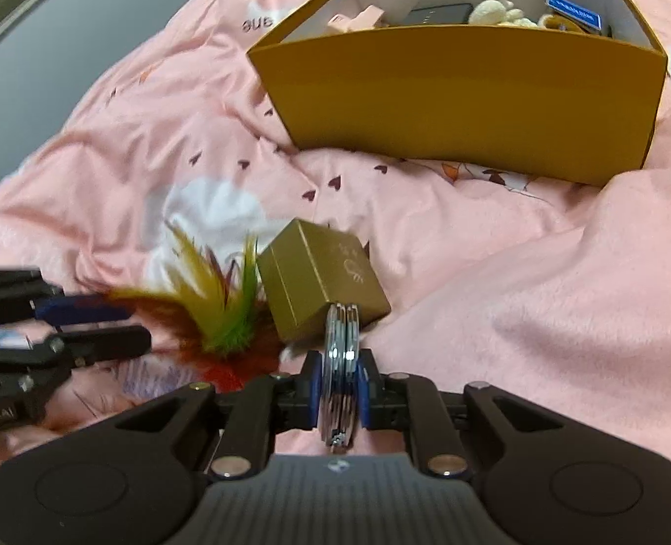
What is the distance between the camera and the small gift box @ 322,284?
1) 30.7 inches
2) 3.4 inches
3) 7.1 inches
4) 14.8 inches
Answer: 3
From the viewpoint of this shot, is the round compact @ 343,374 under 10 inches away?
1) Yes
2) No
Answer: 1
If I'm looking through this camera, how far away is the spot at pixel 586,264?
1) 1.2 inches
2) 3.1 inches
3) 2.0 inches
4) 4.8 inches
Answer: 4
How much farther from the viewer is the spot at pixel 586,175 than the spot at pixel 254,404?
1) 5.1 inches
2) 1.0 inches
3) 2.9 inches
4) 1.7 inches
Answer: 1
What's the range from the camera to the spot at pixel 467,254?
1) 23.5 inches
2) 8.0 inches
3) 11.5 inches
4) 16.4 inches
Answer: 2
